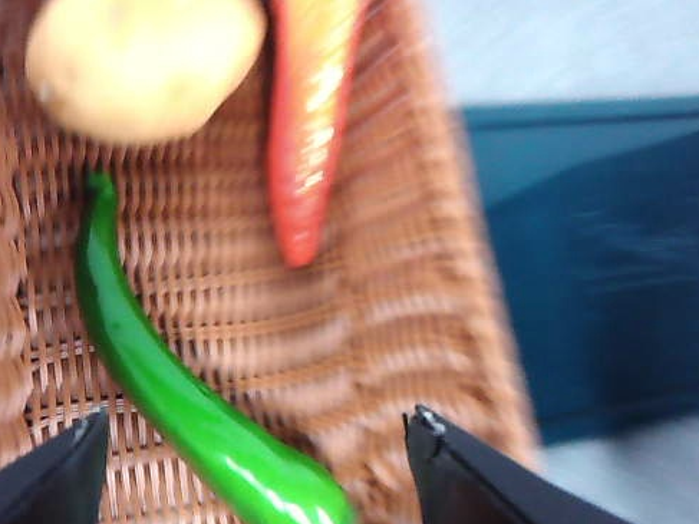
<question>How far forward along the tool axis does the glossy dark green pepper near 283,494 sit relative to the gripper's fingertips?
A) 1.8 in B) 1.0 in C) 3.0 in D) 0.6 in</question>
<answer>C)</answer>
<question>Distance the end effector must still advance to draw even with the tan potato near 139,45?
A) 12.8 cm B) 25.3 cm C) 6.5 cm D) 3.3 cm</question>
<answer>A)</answer>
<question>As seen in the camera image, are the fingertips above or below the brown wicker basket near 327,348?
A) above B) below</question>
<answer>B)</answer>
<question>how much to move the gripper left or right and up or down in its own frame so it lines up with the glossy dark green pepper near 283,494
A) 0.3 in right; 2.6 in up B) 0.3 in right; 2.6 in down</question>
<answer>B)</answer>
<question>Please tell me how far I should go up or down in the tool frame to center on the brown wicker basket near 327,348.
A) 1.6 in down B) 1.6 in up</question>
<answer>A)</answer>
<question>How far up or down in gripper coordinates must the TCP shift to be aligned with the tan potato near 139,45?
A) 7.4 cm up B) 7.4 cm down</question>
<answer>A)</answer>
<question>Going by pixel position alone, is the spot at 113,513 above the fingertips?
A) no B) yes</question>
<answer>A)</answer>
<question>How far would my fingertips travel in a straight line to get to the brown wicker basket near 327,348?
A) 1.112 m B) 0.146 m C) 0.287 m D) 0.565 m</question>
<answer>B)</answer>
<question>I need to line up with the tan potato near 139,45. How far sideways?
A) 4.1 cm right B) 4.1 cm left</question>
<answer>B)</answer>
